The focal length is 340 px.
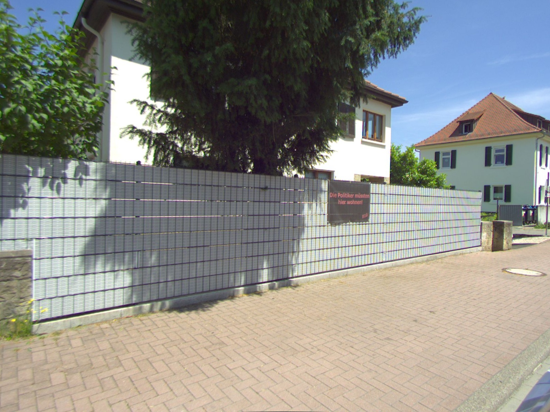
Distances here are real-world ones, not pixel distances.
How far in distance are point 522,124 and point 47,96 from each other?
37.2 m

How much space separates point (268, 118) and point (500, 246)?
1098 cm

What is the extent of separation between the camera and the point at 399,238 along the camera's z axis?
7.55 metres

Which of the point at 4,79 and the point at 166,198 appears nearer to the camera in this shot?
the point at 4,79

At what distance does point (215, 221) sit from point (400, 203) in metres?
4.56

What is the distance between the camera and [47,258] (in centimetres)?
356

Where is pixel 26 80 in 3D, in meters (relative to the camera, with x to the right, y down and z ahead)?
(-2.31, -1.13, 3.23)

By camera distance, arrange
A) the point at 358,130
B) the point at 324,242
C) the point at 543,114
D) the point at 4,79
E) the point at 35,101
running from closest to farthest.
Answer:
the point at 4,79 → the point at 35,101 → the point at 324,242 → the point at 358,130 → the point at 543,114

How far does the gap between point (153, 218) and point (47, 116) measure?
5.00 feet

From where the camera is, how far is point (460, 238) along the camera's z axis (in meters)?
9.35

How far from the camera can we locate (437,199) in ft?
28.0

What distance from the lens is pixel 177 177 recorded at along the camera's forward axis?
14.5 feet

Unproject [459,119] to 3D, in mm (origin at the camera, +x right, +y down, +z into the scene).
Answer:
(19173, -8637, 34887)

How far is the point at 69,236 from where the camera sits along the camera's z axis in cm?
367

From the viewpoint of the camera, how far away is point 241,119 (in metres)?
4.74

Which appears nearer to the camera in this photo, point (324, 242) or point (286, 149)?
point (286, 149)

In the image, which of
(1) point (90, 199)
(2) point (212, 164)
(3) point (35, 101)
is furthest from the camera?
(2) point (212, 164)

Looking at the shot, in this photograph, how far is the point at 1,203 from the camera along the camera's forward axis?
3.37 metres

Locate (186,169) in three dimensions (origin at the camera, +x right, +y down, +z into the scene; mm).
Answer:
(-1163, -464, 4535)

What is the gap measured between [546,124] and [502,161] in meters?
7.67

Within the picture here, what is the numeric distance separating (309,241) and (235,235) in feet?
4.89

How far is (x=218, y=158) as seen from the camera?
4995mm

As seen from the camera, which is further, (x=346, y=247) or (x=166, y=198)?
(x=346, y=247)
